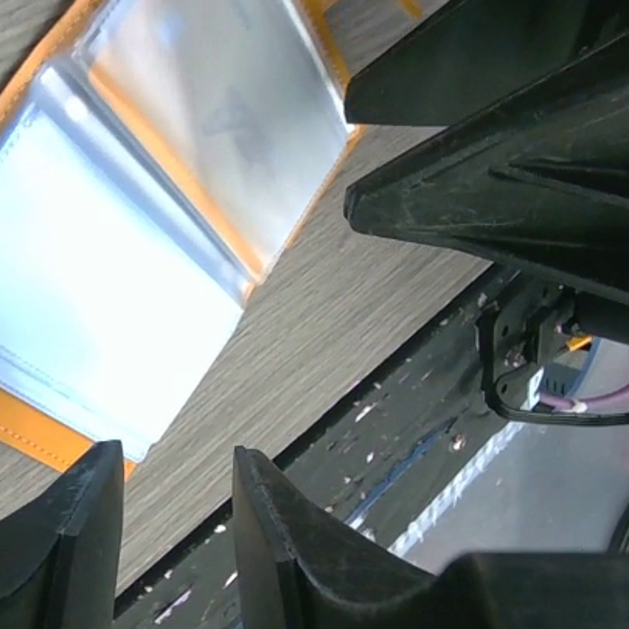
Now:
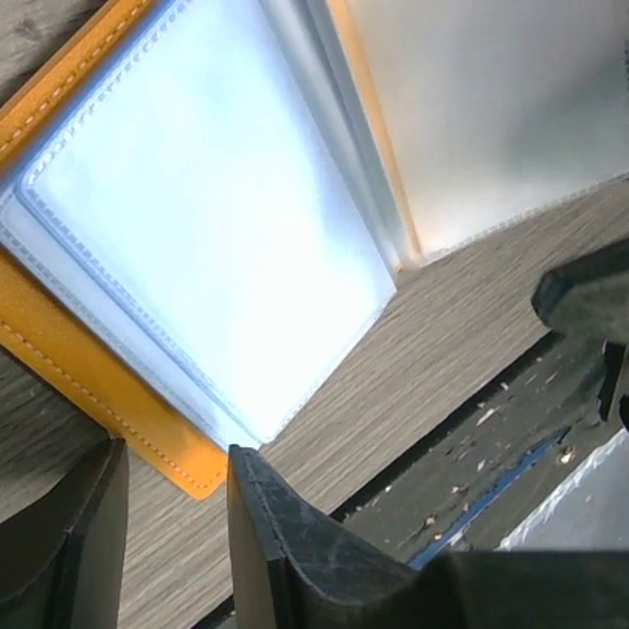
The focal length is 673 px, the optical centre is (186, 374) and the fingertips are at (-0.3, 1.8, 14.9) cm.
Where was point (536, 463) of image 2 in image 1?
[427, 452]
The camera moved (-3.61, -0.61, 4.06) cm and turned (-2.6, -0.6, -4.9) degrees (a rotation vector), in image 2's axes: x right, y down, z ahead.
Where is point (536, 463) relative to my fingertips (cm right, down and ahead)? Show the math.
In image 1: (427, 452)
Lens distortion: small
Corrected for the turn = (427, 452) rotated by (2.6, 0.6, 4.9) degrees = (428, 442)
Disparity in x = 428 - 536 = -108 px
Pixels from centre = 428 - 186 = 242 px
Depth = (focal length · move right - pixels from centre · move ahead) / disparity = (673 · (-3.61) - 242 · 4.06) / (-108) = (-2429.53 - 982.52) / (-108) = -3412.05 / (-108) = 31.6 cm
Right of the camera ≈ 16.6 cm
Down from the camera ≈ 4.2 cm
From the fingertips = (right, down, depth) - fingertips = (16.6, 4.2, 31.6) - (-0.3, 1.8, 14.9) = (16.9, 2.4, 16.7) cm
Between the fingers? no
